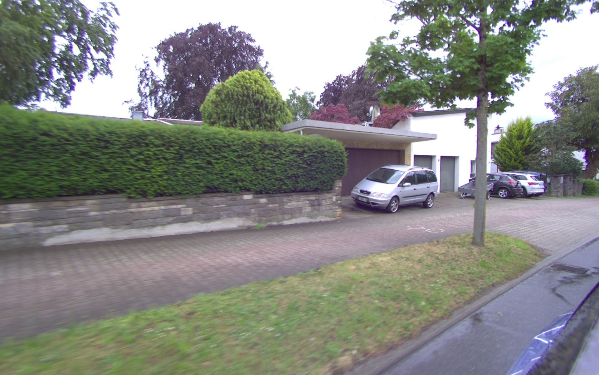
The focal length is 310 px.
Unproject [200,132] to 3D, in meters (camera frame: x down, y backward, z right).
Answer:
(-1.15, -7.14, -2.20)

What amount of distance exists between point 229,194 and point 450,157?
1715 cm

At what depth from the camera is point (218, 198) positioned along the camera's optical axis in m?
7.34

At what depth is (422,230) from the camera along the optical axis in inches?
321

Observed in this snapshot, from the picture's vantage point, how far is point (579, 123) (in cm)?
2909

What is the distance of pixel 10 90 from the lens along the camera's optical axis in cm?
1557

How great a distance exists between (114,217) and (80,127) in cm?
168

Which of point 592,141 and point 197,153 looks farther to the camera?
point 592,141

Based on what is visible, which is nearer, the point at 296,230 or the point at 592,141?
the point at 296,230

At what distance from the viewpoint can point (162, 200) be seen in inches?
257

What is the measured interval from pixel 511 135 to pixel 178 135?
33809mm

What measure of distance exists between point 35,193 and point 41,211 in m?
0.30

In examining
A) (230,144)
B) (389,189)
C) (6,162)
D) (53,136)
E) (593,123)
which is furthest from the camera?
(593,123)

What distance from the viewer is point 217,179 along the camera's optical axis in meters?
7.22

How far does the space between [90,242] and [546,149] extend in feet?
116

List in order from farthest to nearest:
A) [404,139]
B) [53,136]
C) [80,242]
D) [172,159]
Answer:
[404,139] > [172,159] > [80,242] > [53,136]

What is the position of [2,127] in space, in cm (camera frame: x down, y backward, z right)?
(-85, -486, -460)

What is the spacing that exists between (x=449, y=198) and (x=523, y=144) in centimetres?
1893

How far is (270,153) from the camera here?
320 inches

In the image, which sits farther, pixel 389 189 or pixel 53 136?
pixel 389 189

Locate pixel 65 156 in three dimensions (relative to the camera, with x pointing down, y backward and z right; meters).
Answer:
(-0.46, -5.34, -3.96)

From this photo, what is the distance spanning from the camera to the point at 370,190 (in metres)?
12.1

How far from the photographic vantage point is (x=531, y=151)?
2977cm
